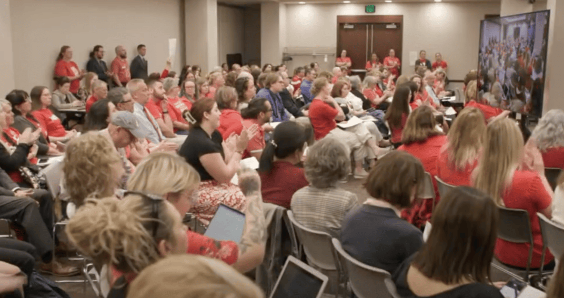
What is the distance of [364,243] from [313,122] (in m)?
4.74

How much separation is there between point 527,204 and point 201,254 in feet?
7.06

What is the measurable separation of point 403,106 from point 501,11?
803 centimetres

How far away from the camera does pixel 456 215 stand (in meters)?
2.04

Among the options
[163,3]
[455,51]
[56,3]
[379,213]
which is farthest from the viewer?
[455,51]

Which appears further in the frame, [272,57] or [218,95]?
[272,57]

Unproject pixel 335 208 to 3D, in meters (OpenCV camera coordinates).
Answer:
(0.28, 0.32, 3.25)

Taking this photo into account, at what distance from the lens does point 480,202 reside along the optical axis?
80.8 inches

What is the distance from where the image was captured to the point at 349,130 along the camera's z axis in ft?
25.3

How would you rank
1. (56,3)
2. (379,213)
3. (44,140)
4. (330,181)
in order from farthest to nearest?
(56,3) → (44,140) → (330,181) → (379,213)

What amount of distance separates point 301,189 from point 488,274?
4.98ft

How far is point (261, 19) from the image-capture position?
1930 centimetres

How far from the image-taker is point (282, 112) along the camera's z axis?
8.46 metres

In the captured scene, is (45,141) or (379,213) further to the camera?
(45,141)

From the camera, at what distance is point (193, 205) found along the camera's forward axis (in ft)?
13.3

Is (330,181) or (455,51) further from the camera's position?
(455,51)

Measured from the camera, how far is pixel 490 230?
2.06m

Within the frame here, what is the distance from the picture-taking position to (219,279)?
106cm

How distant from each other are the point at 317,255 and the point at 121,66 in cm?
1044

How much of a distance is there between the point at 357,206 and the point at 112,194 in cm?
132

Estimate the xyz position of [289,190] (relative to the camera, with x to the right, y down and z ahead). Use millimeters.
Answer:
(45, 255, 3713)

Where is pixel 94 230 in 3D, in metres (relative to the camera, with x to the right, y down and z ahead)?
(-0.53, 0.23, 1.73)

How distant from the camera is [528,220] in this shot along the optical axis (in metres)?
3.29
